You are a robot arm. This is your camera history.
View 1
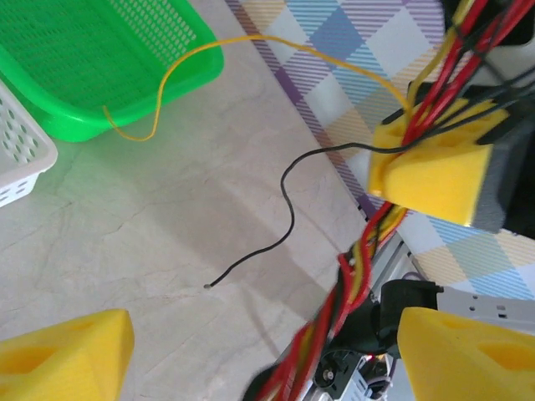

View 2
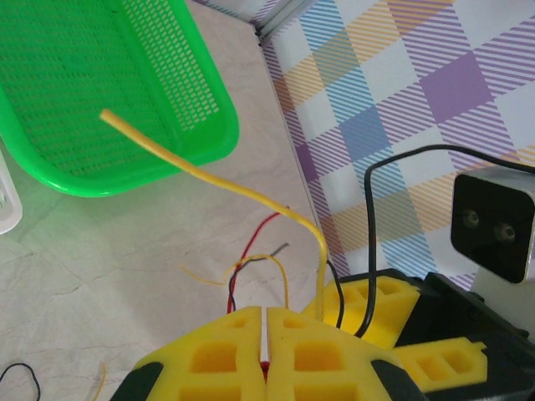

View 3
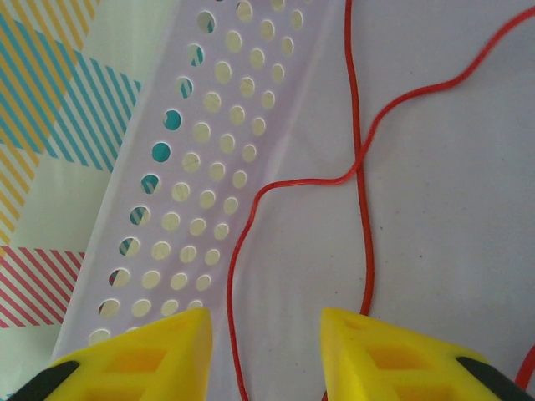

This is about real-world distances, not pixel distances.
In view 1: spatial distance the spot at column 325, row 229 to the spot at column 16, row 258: 44.1 centimeters.
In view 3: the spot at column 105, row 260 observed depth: 13.9 centimeters.
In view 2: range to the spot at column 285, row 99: 78.4 centimeters.
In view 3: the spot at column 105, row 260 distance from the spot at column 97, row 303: 2.0 centimeters.
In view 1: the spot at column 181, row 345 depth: 34.6 centimeters.
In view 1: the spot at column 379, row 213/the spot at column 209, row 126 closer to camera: The spot at column 379, row 213.
